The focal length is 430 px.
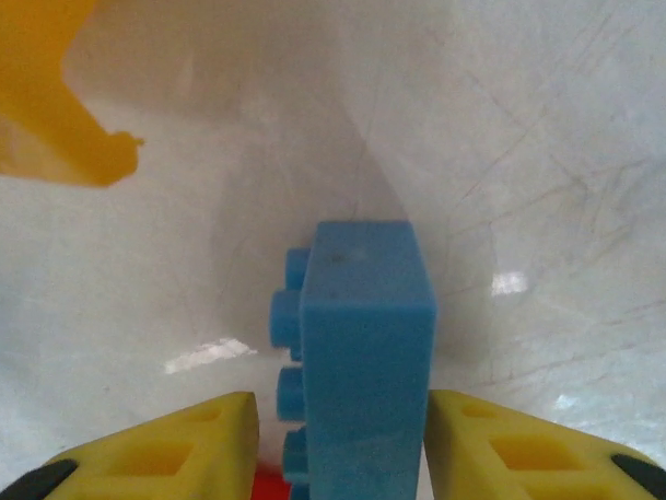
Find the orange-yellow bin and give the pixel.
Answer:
[43,96]

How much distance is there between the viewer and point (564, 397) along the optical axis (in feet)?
0.342

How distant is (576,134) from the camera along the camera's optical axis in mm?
78

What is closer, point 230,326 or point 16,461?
point 230,326

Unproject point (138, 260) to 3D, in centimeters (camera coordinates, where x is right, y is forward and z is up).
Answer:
(-4.3, 9.3, -0.2)

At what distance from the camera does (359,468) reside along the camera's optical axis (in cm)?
7.6

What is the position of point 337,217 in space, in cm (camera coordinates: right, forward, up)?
(0.1, 8.7, 0.7)

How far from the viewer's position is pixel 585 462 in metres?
0.061

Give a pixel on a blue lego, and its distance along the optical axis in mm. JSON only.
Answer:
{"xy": [365, 337], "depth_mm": 63}

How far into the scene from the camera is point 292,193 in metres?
0.085

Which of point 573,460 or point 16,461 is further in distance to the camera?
point 16,461

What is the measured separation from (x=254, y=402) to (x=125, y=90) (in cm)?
6.6

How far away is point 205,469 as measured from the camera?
61 mm

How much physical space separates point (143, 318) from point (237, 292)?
0.024 m

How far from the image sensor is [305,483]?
0.281 ft

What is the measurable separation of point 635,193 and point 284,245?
0.228 feet

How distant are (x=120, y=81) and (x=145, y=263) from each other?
0.037 meters

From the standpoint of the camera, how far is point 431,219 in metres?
0.086

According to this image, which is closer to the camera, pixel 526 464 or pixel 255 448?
pixel 526 464
